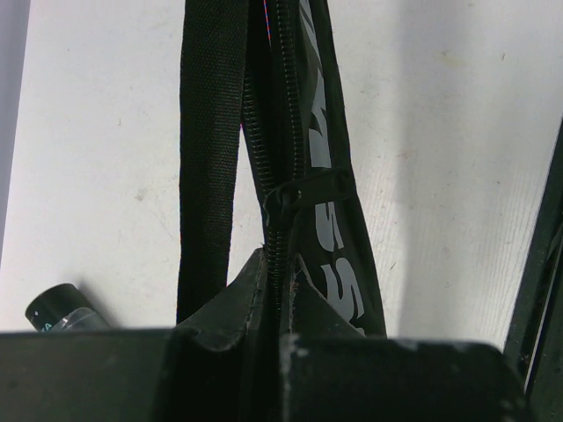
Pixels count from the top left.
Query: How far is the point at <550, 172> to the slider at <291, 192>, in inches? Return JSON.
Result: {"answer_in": 12}
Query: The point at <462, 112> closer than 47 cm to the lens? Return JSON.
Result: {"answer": true}
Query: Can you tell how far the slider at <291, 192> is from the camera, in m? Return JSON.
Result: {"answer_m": 0.13}
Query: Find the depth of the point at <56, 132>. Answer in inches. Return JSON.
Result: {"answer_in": 22}
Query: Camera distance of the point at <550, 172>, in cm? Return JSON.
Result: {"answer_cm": 32}
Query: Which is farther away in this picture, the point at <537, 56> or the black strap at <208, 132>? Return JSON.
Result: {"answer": "point at <537, 56>"}
